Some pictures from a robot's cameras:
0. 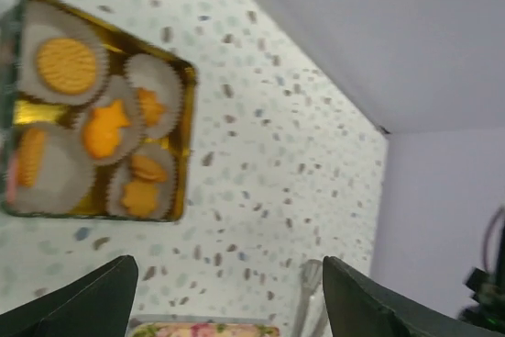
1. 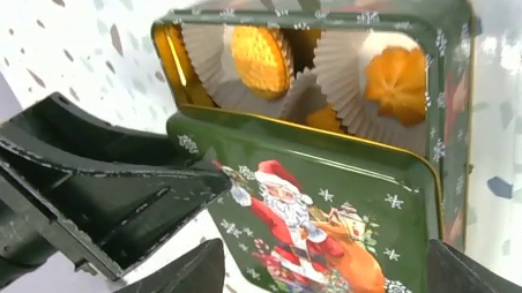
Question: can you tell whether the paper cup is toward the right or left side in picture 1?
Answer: right

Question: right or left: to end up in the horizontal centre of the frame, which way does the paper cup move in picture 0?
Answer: right

